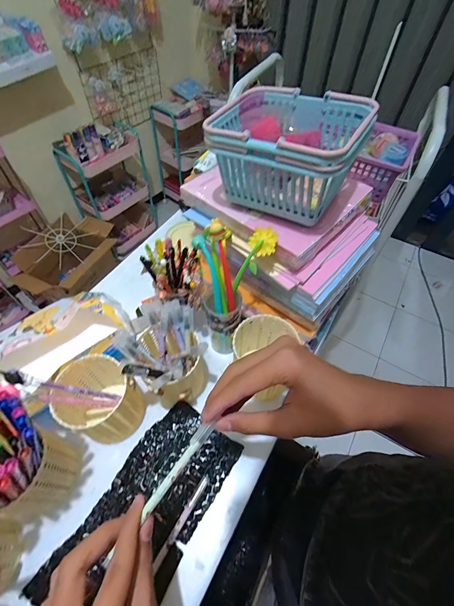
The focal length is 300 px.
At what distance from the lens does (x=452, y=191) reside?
2.28 metres

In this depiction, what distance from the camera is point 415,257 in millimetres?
2107

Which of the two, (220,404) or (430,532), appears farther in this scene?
(430,532)

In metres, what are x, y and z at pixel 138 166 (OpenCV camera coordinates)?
(-0.560, -0.864, 1.894)

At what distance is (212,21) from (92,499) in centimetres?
190.1

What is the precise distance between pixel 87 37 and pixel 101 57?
248 millimetres

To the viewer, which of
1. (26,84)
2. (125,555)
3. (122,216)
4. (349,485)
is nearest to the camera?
(125,555)

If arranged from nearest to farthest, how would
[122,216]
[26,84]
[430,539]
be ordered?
[430,539] → [26,84] → [122,216]

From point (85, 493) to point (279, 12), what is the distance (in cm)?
201.3

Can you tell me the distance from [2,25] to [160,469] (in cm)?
160.9

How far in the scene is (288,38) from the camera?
5.165 ft

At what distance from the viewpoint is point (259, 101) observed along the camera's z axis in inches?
14.48

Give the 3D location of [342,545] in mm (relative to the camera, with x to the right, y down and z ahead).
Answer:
(141, 296, 363)

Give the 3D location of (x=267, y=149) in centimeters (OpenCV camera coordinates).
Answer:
(3.9, -14.9, 28.8)

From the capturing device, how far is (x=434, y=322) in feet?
5.95

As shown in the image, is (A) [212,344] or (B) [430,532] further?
(A) [212,344]

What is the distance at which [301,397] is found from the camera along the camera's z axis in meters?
0.24

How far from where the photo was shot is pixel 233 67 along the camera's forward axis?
62.61 inches

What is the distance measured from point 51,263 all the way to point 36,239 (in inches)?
7.31

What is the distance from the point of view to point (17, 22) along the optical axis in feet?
3.62

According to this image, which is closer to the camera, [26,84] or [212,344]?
[212,344]

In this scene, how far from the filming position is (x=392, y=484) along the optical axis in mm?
377

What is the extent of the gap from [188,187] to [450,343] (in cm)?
194.4
